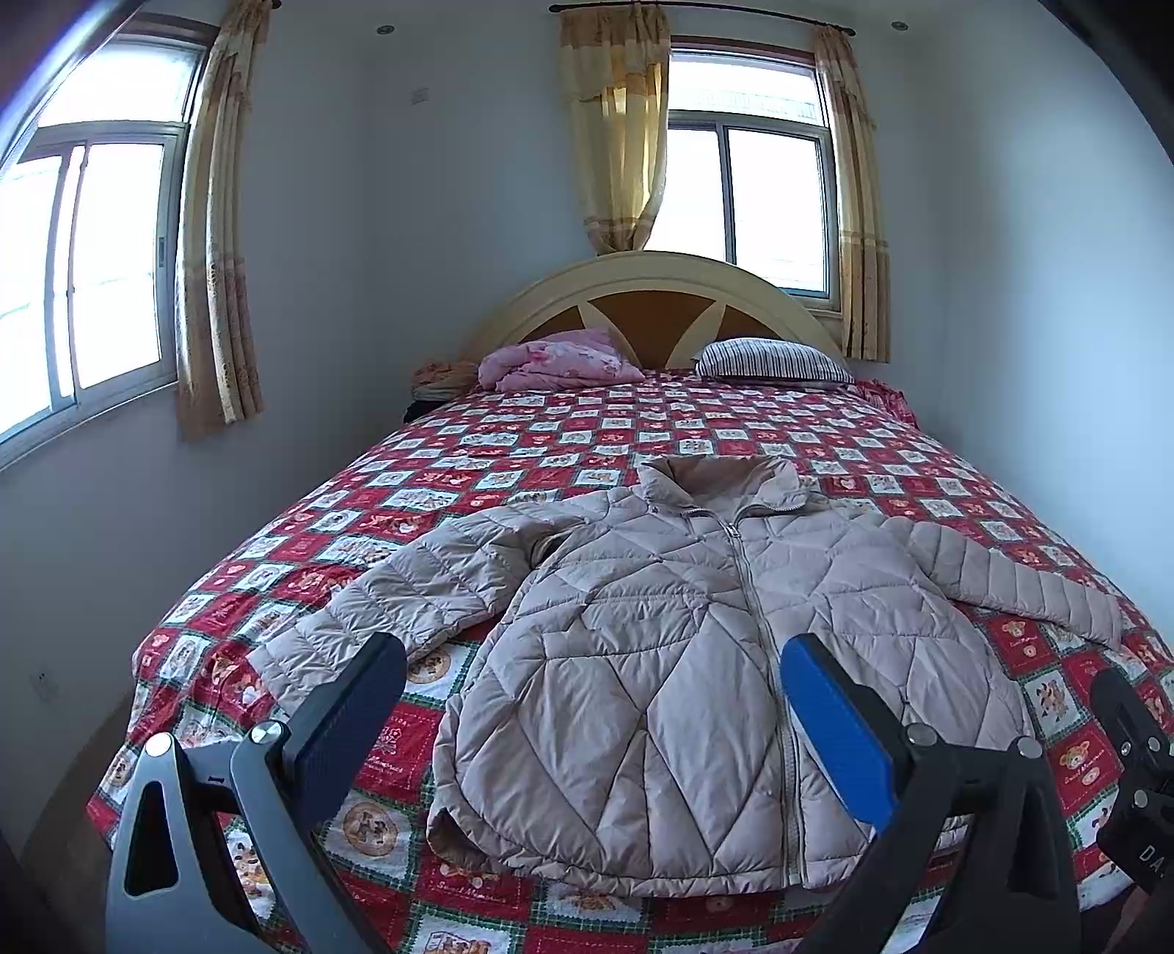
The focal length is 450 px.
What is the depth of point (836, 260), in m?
1.730
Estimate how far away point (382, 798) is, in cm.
26.6
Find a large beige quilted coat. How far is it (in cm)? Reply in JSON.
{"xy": [621, 743], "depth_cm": 28.5}
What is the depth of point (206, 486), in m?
1.138
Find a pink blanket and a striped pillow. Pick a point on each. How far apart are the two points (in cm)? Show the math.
Pink blanket: pixel (569, 359), depth ≈ 159.3 cm
Striped pillow: pixel (760, 359), depth ≈ 158.1 cm
Offset in the image plane ≈ 72.7 cm
Depth offset = 159.3 - 158.1 = 1.2 cm
Straight-line distance = √(offset in the image plane² + depth offset²) = √(72.7² + 1.2²) = 72.7 cm
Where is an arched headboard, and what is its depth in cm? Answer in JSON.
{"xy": [662, 306], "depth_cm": 187.3}
